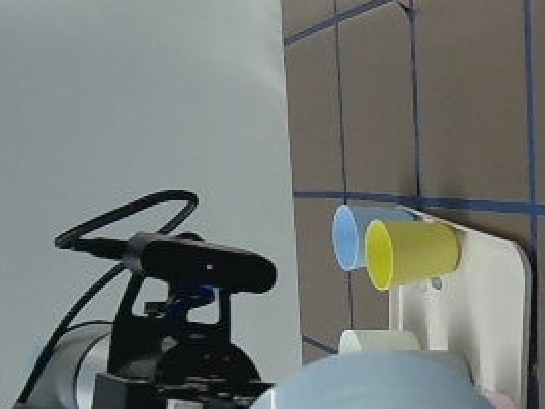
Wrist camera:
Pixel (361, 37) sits 1.23 m from the camera.
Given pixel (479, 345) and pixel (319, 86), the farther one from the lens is pixel (319, 86).
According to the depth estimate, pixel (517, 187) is 0.89 m from the camera.
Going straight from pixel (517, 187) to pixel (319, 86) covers 0.55 m.
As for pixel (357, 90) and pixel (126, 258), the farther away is pixel (357, 90).
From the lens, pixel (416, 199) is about 1.11 m away.
